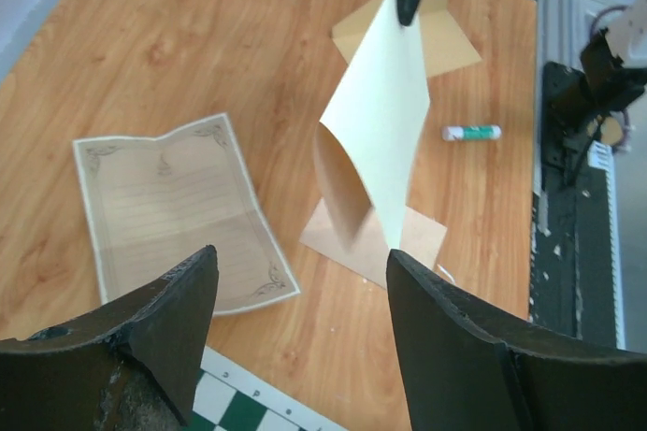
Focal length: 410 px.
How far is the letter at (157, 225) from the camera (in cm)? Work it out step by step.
Real size ≈ 18.6 cm
Opposite edges: (91, 238), (260, 207)
Apparent size = √((260 - 91)² + (238 - 207)²) = 172 px
Distance from the camera = focal length × real size / apparent size = 410 × 18.6 / 172 = 44.3 cm
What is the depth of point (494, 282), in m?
0.506
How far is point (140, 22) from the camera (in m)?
0.557
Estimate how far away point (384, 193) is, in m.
0.209
